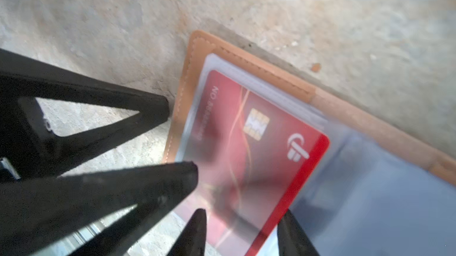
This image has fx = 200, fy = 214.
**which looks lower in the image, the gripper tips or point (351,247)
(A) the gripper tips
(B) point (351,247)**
(B)

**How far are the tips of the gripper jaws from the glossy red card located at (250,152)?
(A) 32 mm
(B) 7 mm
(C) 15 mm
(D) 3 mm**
(A)

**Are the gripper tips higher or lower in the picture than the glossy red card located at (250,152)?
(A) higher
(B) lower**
(B)

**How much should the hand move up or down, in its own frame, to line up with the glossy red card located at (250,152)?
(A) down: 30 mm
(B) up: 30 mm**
(B)

